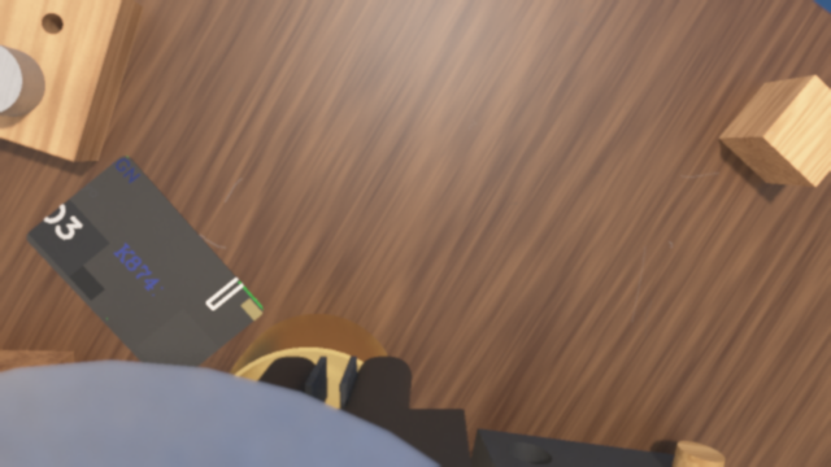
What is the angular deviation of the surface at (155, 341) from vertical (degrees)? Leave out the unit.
90
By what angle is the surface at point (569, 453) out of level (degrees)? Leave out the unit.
90
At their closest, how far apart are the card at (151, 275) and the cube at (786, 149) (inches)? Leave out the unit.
8.4
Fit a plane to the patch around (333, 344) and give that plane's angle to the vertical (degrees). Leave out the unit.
1
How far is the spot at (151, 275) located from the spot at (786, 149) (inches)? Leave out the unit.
10.3
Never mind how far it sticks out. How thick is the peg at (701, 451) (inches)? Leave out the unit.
0.7
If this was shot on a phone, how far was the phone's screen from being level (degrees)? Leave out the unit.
9
